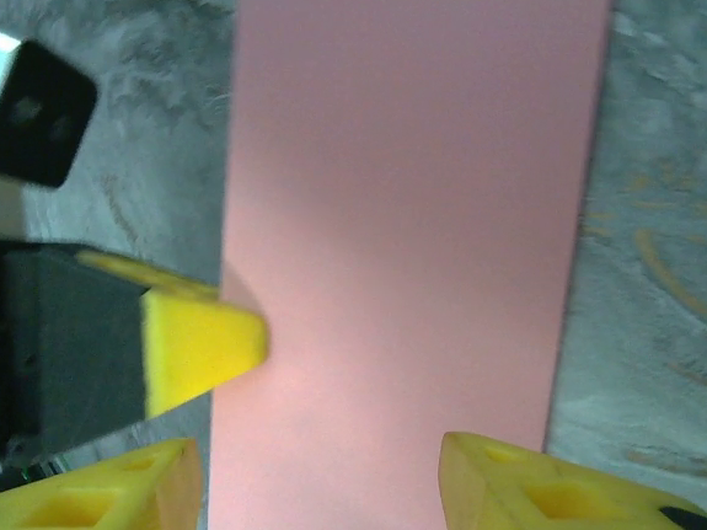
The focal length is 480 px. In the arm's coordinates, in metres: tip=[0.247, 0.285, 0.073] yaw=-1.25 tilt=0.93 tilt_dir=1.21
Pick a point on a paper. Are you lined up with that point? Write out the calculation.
Paper: at (412, 203)
Spot straight below the gripper: (465, 415)
Error right in the picture ≈ -0.008 m
Error up in the picture ≈ 0.059 m
Picture right, in the arm's axes = (cos(yaw), sin(yaw)) = (cos(-1.25), sin(-1.25)) = (0.315, -0.949)
Picture up, in the arm's axes = (-sin(yaw), cos(yaw)) = (0.949, 0.315)
Move = error right * picture right + error up * picture up = -0.008 * (0.315, -0.949) + 0.059 * (0.949, 0.315) = (0.053, 0.026) m
Goal = tip + move = (0.247, 0.285) + (0.053, 0.026) = (0.300, 0.311) m
Length of the move = sqrt(0.053^2 + 0.026^2) = 0.059 m
Lined up (within 0.02 m)? 0.059 >= 0.02, so no
